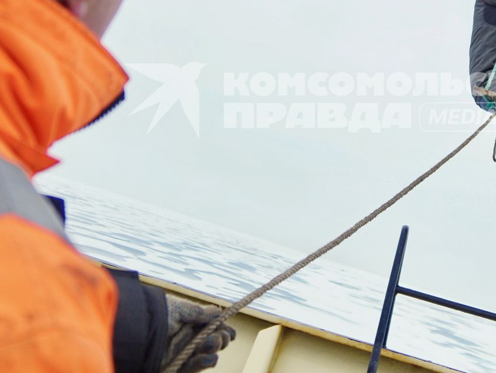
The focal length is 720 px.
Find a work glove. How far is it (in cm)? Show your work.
Position in the image: (189, 329)
Endpoints: (168, 293), (207, 367)
Size in the image = √((207 - 168)² + (367 - 293)²) = 84 px
Real size ≈ 12.5 cm
Distance from the camera = focal length × real size / size in the image = 720 × 12.5 / 84 = 107.1 cm
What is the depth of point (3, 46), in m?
0.772
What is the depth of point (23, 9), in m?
0.784
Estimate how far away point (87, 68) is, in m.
0.837
